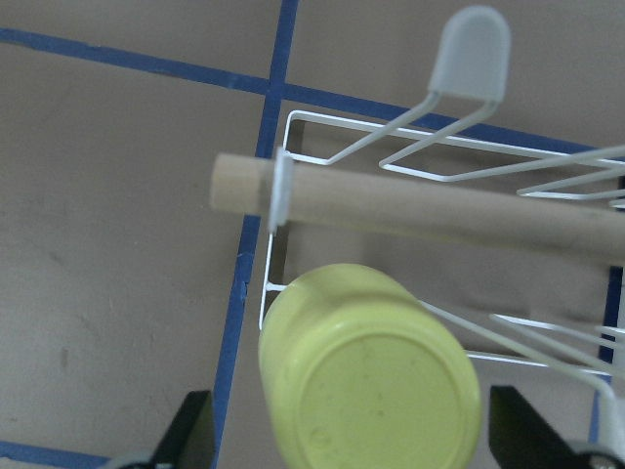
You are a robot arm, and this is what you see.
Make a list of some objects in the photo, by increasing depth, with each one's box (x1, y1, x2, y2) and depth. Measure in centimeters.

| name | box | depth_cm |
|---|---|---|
| wooden dowel | [211, 154, 625, 265] | 10.2 |
| white wire rack | [259, 7, 625, 459] | 12.3 |

